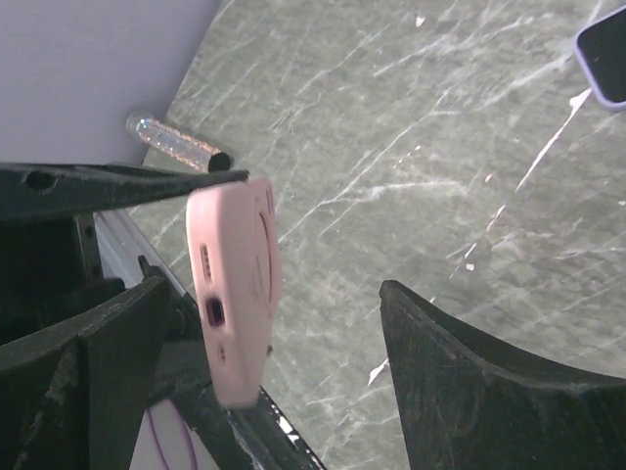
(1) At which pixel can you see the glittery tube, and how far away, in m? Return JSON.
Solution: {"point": [175, 144], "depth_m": 0.592}
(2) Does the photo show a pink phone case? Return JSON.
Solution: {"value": true}
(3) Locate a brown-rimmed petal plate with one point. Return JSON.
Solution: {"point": null}
